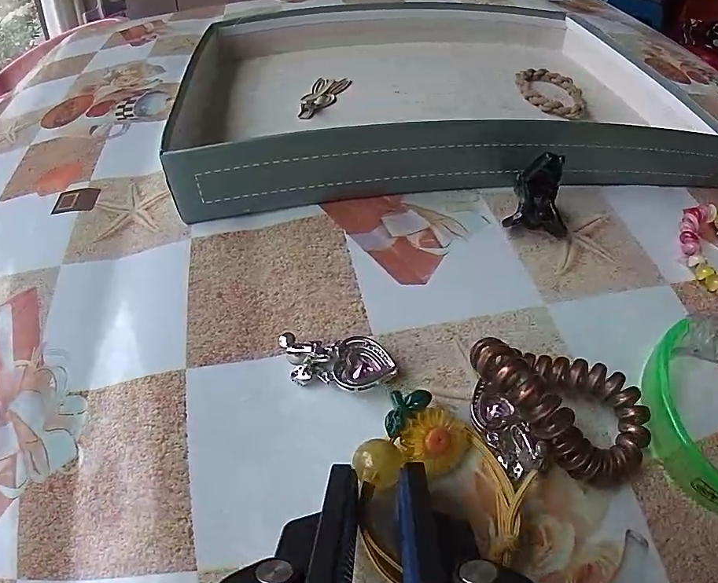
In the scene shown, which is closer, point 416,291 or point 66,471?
point 66,471

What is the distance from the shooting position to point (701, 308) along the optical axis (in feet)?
0.546

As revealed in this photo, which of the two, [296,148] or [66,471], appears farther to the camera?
[296,148]

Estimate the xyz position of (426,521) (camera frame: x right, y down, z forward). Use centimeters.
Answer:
(1.3, 4.4, 8.6)

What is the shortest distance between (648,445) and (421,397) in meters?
0.076

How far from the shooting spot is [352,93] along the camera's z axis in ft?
0.912

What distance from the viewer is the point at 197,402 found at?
0.144 metres

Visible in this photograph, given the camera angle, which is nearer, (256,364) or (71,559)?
(71,559)

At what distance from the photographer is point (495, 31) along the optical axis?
349 millimetres

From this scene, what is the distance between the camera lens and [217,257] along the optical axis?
7.43 inches

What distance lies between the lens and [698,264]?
0.570 feet

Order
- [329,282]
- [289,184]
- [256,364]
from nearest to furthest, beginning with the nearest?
[256,364], [329,282], [289,184]

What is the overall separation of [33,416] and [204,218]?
10.8 cm

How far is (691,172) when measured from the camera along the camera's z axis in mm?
216

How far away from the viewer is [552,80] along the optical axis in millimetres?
290

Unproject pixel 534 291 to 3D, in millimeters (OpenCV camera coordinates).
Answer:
(65, -1, 172)

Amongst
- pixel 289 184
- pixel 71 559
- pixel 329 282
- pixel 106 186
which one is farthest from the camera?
pixel 106 186

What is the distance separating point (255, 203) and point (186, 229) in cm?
3.3

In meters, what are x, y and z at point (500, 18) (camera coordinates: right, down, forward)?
(0.111, -0.228, 0.342)

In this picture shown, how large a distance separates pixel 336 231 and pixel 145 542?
0.135 metres

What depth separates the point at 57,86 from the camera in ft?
1.097

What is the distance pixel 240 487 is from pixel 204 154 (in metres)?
0.124

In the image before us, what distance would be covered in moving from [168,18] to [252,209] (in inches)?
16.64
